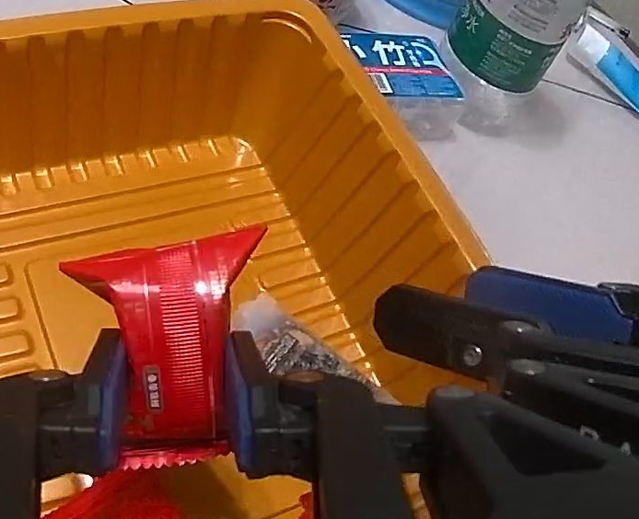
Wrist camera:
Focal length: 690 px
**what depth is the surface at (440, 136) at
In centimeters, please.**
~39.4 centimeters

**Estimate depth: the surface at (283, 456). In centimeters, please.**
~10.3 centimeters

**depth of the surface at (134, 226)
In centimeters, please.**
~28.9 centimeters

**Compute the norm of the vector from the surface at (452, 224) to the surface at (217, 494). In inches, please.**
~5.2 inches

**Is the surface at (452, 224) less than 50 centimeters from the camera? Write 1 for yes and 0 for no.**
1

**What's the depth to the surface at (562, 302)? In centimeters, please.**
~19.3 centimeters

